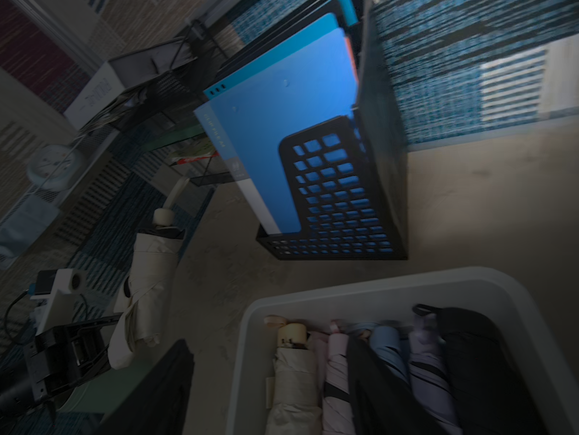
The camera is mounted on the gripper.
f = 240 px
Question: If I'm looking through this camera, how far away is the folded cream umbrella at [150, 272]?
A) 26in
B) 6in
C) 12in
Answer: C) 12in

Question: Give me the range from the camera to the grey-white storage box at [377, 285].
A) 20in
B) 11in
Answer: B) 11in

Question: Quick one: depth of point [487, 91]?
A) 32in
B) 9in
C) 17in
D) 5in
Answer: C) 17in

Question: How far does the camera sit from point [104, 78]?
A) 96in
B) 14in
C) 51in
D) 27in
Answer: B) 14in

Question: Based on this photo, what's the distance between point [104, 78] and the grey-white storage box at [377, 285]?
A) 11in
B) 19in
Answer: B) 19in

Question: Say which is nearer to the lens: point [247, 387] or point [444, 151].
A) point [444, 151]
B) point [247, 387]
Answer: B) point [247, 387]

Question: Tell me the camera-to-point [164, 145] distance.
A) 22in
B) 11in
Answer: A) 22in

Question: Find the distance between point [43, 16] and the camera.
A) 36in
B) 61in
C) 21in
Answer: C) 21in

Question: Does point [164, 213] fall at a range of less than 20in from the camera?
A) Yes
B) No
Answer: A) Yes

